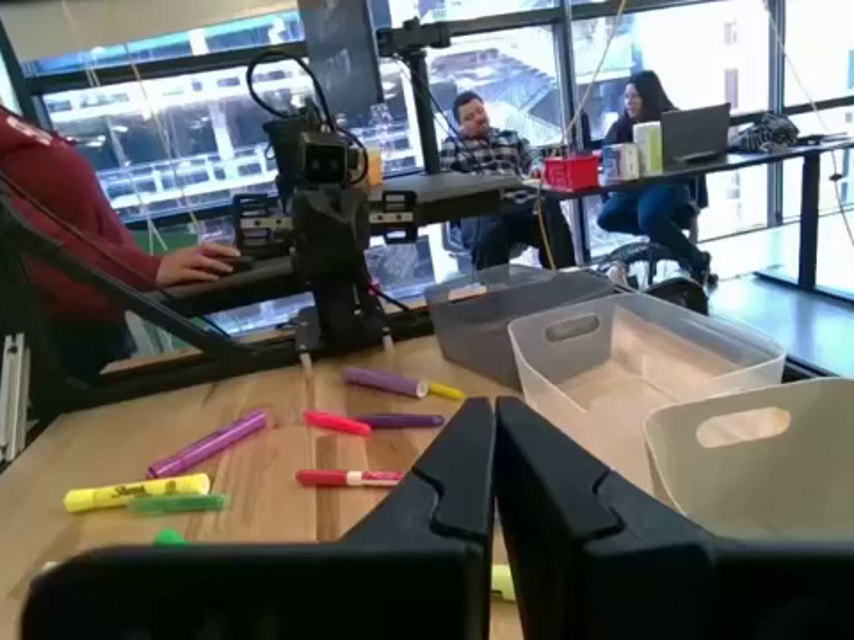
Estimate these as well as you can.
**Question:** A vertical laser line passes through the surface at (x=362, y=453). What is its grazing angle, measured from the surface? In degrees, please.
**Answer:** 90°

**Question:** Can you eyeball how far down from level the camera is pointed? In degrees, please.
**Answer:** 19°

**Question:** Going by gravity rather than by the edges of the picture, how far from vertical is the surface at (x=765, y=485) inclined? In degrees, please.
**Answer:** 13°

